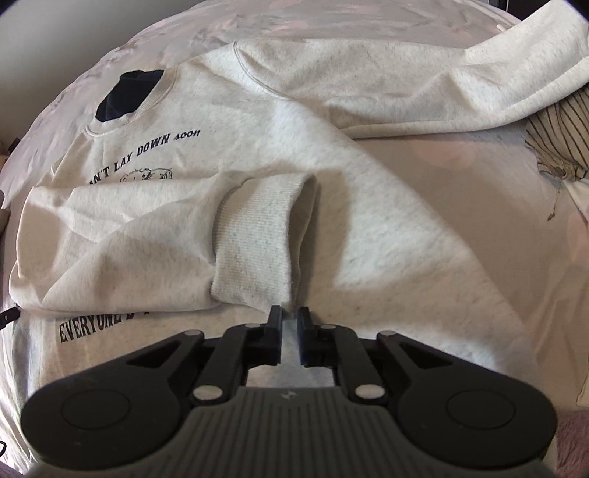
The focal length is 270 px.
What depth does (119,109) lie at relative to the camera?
0.315 meters

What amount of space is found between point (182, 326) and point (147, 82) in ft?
1.165

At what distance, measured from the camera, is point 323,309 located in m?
0.149

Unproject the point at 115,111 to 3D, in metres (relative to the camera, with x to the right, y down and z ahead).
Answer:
(-0.259, -0.204, 0.318)

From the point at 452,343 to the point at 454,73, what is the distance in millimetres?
246

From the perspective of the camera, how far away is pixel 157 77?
1.069 feet

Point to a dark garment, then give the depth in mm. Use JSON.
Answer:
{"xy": [129, 96], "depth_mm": 312}

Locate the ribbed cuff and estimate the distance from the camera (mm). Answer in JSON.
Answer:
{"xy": [254, 239], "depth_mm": 150}

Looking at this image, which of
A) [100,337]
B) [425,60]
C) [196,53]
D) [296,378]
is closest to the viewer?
[296,378]

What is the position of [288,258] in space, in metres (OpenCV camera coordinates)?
(-0.001, 0.005, 0.143)

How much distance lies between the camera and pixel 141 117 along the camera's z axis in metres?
0.318

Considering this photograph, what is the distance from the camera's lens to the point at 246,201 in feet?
0.518

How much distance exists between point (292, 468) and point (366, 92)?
11.10 inches

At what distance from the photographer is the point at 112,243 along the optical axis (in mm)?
167

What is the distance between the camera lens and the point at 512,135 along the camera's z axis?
193mm

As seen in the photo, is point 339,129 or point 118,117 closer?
point 339,129

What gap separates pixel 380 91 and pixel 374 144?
2.77 inches

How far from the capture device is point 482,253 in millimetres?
163

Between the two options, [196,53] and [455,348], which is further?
[196,53]
